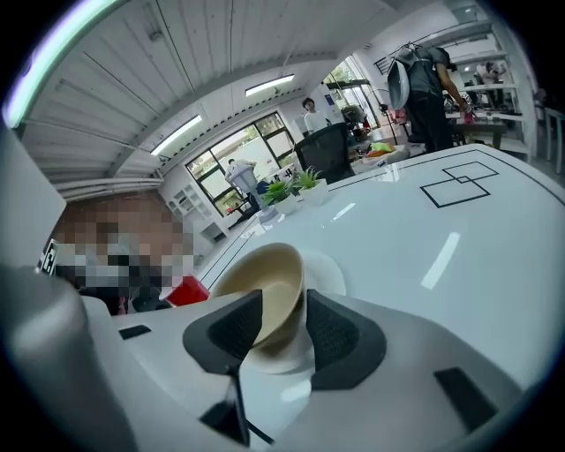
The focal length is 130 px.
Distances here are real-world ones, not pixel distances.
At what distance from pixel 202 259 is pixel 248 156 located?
3327 millimetres

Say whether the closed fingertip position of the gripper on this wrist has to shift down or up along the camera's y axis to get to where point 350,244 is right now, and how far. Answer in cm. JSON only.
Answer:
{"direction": "up", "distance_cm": 2.8}

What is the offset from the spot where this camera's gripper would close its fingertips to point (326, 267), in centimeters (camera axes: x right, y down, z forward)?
(5.8, -0.5, 4.4)

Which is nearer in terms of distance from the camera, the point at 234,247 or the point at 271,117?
the point at 234,247

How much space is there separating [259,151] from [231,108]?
1522 mm

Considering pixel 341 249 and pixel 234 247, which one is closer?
pixel 341 249

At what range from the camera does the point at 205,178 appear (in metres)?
3.71

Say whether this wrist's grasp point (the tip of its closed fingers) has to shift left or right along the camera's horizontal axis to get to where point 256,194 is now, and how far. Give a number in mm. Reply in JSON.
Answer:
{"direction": "left", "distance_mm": 76}

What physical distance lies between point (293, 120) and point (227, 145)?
2.26 meters

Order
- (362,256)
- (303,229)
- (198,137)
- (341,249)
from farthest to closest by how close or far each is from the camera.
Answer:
1. (198,137)
2. (303,229)
3. (341,249)
4. (362,256)

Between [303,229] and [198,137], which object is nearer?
[303,229]

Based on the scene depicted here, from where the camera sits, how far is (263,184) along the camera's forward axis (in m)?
2.13

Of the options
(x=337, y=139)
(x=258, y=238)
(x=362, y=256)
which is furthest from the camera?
(x=337, y=139)

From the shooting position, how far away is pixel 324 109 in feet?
12.38

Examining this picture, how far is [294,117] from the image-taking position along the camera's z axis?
366.3 cm

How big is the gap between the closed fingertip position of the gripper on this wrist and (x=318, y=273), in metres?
0.07

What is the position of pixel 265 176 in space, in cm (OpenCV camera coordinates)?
(-56.0, -158.3, 404.2)

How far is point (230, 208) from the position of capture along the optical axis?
4197 millimetres

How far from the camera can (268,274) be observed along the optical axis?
0.16m

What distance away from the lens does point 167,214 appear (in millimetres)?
3052

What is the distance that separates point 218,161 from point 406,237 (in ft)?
14.97

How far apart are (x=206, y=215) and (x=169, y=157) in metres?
2.06

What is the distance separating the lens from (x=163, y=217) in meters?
2.85

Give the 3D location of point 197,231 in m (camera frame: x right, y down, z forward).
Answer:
(-2.572, 0.165, 3.608)

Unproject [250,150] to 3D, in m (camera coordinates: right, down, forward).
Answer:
(-1.027, -2.377, 3.798)

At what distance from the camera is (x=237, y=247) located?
0.37 meters

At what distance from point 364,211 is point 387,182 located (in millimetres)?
104
